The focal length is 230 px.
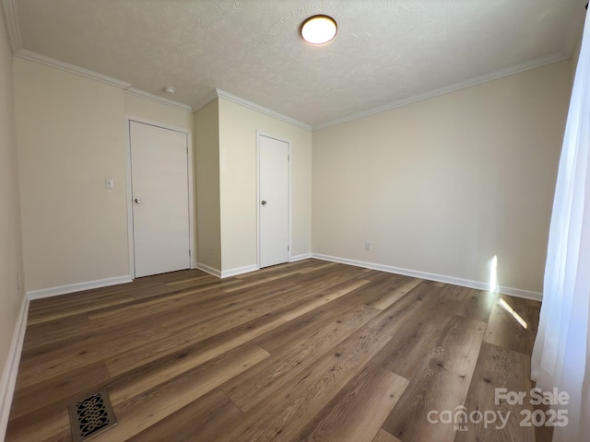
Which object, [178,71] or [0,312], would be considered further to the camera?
[178,71]

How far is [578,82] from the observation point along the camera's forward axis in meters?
1.14

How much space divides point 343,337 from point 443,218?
7.01ft

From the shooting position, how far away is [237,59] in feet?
7.45

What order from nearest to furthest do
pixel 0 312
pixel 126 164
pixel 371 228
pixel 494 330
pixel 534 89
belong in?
pixel 0 312
pixel 494 330
pixel 534 89
pixel 126 164
pixel 371 228

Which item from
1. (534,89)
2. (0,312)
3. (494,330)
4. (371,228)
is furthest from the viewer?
(371,228)

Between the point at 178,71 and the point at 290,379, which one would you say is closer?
the point at 290,379

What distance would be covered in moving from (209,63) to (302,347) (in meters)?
2.77

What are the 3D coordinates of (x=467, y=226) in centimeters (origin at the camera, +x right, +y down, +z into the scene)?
(205, 6, 269)

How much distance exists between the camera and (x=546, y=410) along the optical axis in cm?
105

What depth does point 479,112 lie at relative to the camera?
2.58 metres

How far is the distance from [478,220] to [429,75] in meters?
1.73

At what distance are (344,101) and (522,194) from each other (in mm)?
2330

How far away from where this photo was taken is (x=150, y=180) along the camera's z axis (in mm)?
3092

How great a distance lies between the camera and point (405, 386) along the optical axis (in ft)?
3.92

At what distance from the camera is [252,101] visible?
3174 mm

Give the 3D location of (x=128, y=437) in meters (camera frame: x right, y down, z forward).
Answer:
(-0.67, 0.87, 0.91)

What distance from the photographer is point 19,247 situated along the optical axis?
2.02 meters

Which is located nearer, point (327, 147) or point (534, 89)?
point (534, 89)

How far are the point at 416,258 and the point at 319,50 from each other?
2.73 m

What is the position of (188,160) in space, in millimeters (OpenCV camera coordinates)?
(-1606, -911, 3420)

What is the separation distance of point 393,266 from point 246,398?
2768mm

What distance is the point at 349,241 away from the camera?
3.80m
